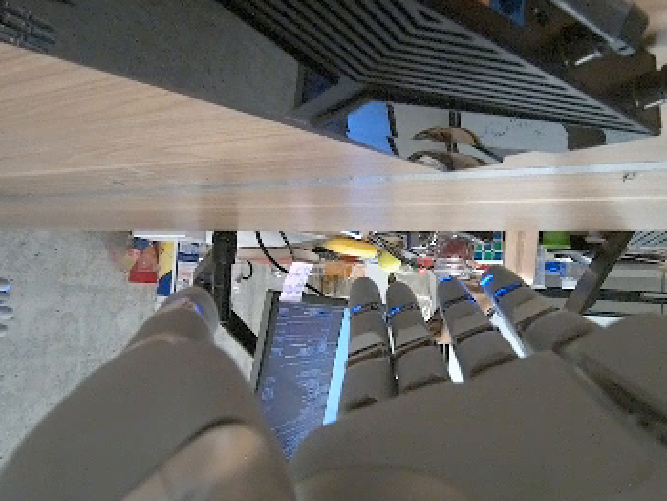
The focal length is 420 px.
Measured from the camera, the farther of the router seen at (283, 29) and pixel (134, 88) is pixel (134, 88).
